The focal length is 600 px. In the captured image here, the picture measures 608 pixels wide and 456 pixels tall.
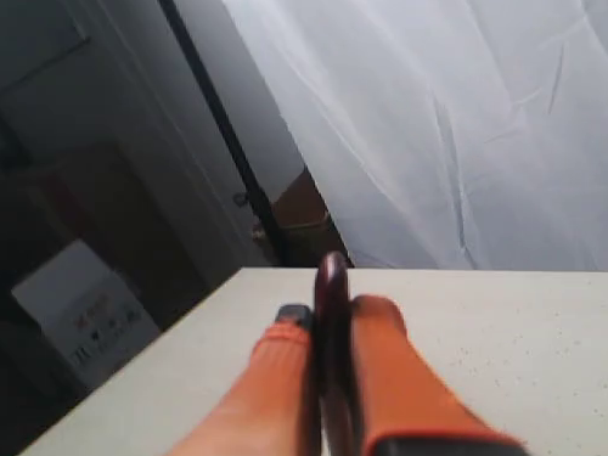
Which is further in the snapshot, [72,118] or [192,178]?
[72,118]

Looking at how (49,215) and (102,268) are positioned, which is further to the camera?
(49,215)

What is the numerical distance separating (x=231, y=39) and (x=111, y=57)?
46.6 cm

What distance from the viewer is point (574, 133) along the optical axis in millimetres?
554

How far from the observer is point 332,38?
659 mm

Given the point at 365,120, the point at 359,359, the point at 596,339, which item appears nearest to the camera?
the point at 359,359

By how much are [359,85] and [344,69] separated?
0.080 ft

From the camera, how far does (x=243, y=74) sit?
1.112m

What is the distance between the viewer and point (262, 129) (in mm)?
1158

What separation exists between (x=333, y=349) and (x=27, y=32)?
1.709 m

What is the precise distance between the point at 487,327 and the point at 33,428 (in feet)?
4.280

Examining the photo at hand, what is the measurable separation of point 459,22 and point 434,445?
0.561 m

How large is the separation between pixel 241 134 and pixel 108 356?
58.5cm

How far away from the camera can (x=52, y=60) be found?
1.559m

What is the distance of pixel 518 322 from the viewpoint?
462mm

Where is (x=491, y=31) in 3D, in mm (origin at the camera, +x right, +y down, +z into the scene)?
(176, -185, 547)

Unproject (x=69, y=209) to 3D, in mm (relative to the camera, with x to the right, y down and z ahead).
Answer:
(-581, -47, 1522)

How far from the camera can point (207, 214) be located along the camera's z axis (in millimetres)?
1552

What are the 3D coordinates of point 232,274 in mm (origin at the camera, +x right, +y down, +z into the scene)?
(-191, 123, 1632)

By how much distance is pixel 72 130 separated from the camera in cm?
170.6

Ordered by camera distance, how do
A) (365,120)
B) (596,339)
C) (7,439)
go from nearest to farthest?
1. (596,339)
2. (365,120)
3. (7,439)

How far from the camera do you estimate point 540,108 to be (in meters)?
0.562

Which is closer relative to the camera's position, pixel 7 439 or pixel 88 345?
pixel 88 345
